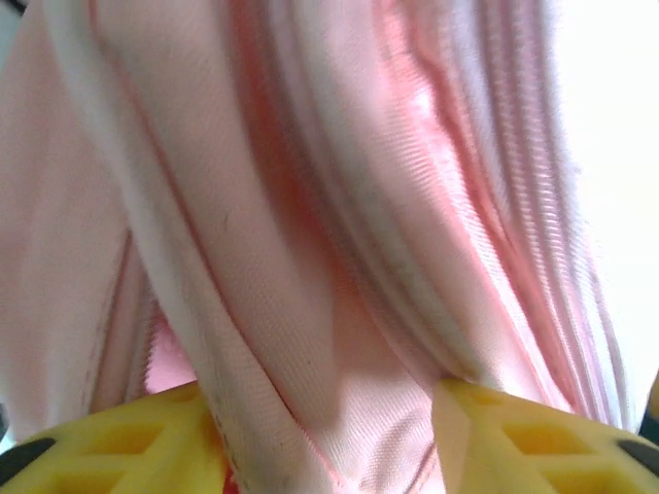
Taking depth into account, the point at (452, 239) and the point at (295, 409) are 5 cm apart.
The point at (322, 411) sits 8 cm from the camera.
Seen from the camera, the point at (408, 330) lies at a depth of 9 cm.
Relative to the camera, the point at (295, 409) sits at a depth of 8 cm.
